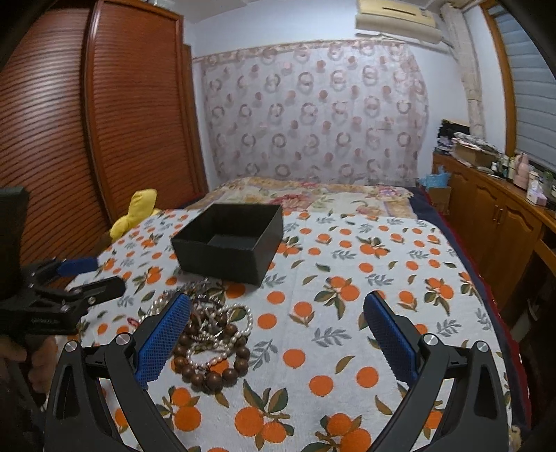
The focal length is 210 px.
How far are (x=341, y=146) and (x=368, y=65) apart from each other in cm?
91.7

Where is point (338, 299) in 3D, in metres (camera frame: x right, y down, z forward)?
(0.072, 0.075, 0.233)

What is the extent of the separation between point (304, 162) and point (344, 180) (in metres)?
0.44

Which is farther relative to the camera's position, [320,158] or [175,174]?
[320,158]

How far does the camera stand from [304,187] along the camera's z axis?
1.41 m

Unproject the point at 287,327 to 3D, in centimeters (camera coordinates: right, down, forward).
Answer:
(1.2, 9.6, 20.8)

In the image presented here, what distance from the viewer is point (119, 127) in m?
0.70

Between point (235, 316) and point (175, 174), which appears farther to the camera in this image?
point (175, 174)

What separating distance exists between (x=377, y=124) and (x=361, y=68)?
59.0cm

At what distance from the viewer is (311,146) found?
1.98m

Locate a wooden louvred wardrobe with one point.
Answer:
(104,121)

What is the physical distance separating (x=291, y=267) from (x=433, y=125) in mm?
2275

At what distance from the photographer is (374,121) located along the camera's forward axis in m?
1.69

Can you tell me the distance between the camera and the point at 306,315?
8.62 inches

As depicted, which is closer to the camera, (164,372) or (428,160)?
(164,372)

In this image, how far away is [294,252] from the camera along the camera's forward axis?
32.1 centimetres

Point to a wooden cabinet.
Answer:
(493, 216)

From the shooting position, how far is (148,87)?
2.638 feet

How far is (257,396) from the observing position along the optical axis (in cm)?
14.3
